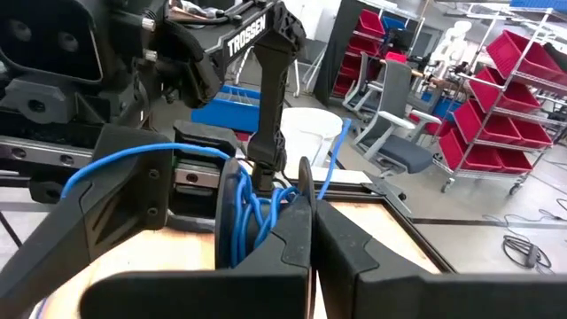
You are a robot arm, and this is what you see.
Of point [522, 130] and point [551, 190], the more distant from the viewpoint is point [551, 190].
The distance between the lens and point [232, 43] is 0.32 meters.
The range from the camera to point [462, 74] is 2.91 meters.
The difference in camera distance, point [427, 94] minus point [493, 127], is 0.53 meters.
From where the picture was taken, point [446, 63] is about 3.17 meters away.
